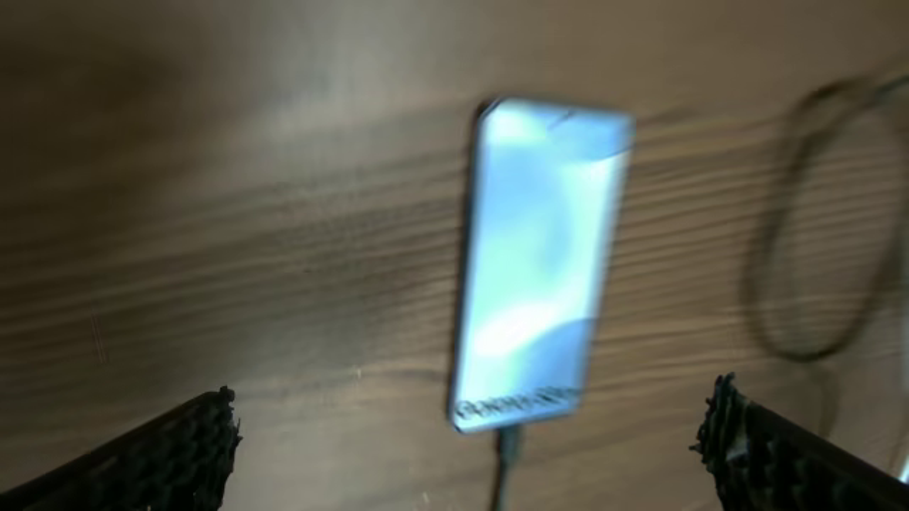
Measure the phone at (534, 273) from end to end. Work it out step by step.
Physical size ≈ 15.7 cm
Opposite edges: (514, 423), (557, 103)
Size in the image = √((557 − 514)² + (423 − 103)²) = 323 px
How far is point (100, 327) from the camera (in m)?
0.156
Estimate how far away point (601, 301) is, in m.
0.247
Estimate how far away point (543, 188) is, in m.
0.202
